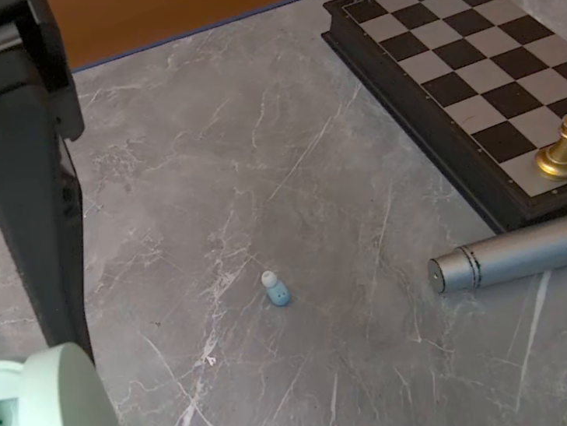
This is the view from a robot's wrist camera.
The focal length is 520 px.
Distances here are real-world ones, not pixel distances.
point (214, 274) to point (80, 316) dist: 0.315 m
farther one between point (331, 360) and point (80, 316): point (331, 360)
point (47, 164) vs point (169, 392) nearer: point (47, 164)
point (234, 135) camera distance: 0.541 m
